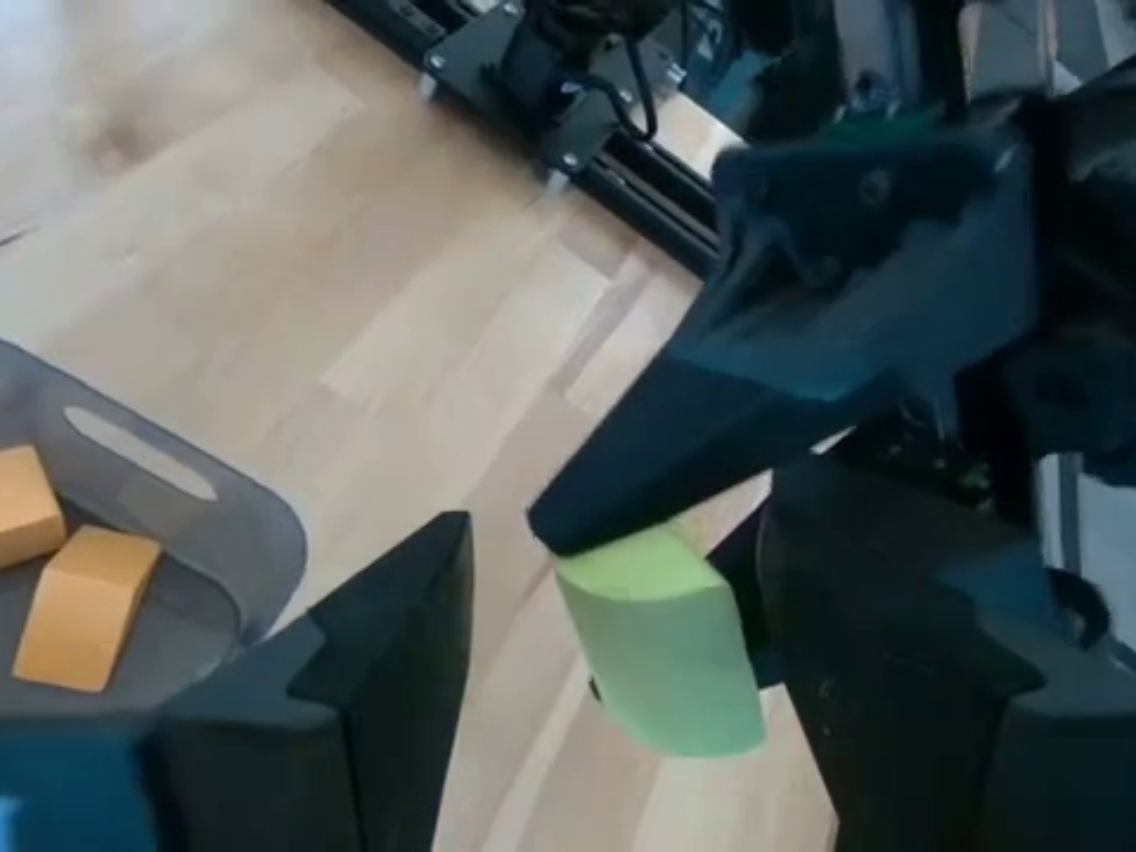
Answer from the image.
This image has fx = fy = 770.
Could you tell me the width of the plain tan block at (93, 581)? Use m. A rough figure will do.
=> 0.03
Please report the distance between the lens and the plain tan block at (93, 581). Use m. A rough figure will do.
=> 0.27
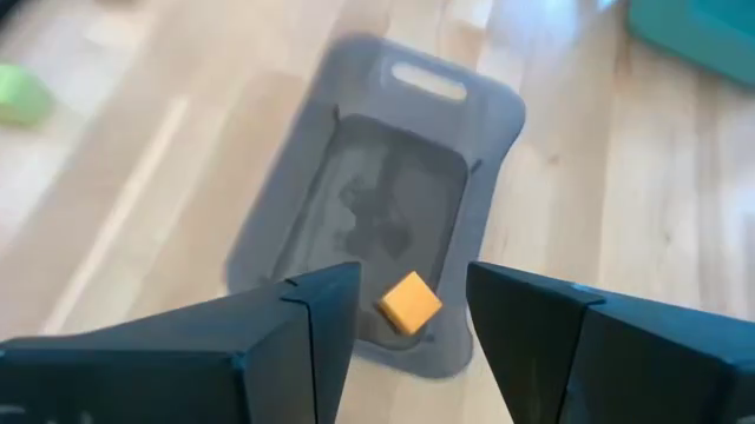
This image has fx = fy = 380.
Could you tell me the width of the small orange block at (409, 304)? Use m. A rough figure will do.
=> 0.03
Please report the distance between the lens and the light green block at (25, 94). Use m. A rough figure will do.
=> 0.28
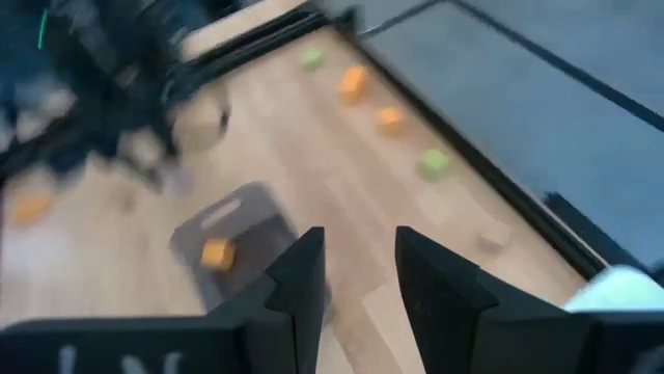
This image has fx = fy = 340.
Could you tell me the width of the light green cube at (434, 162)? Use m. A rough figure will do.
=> 0.04
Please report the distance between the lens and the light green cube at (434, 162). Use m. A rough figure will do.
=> 0.48
